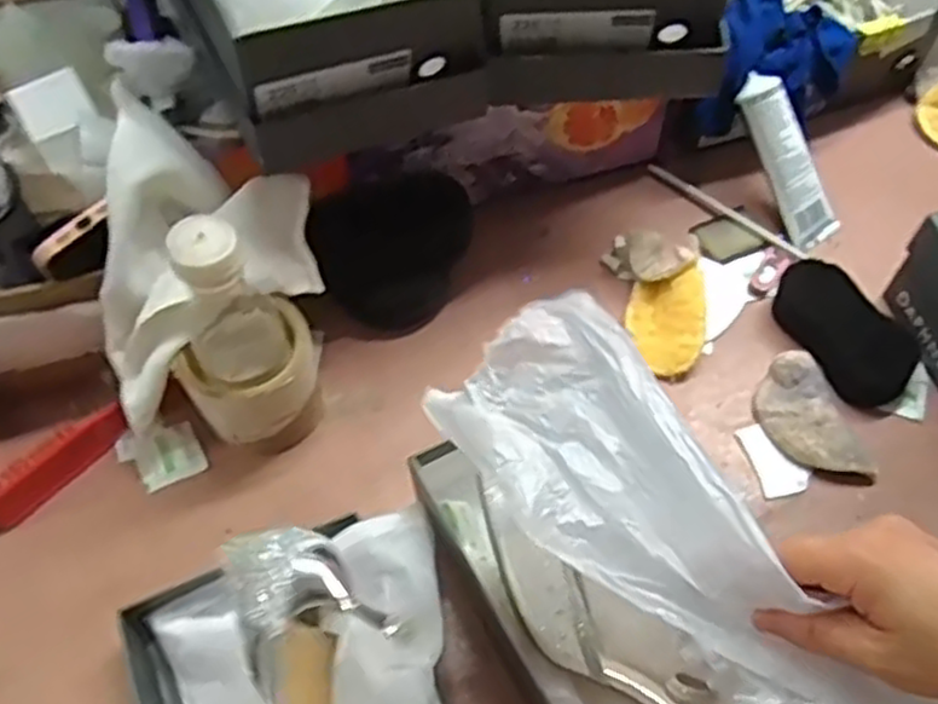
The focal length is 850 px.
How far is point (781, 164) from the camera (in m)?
0.70
